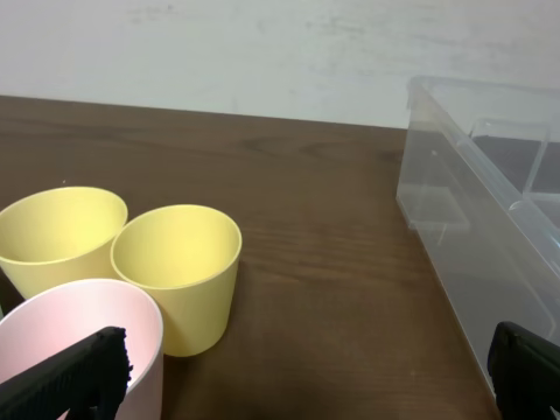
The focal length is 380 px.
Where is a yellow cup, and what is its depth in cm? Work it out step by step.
Pixel: (177, 245)
Edge pixels: (154, 210), (224, 328)
Span in pixels = sqrt((224 - 154)^2 + (328 - 210)^2) = 137 px
Actual span: about 9.5 cm
Depth = focal length * actual span / span in pixels = 380 * 9.5 / 137 = 26.4 cm
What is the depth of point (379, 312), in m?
0.32
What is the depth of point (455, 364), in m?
0.28
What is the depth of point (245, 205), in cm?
41.1
